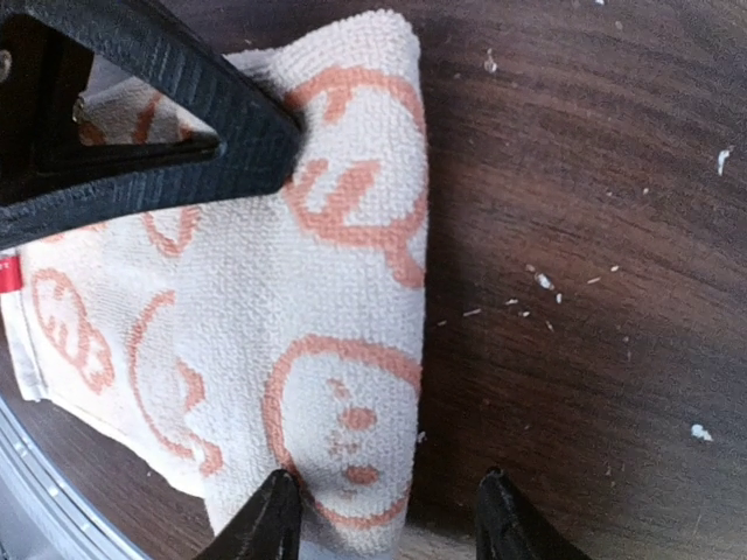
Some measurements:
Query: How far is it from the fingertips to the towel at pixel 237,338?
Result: 0.053 m
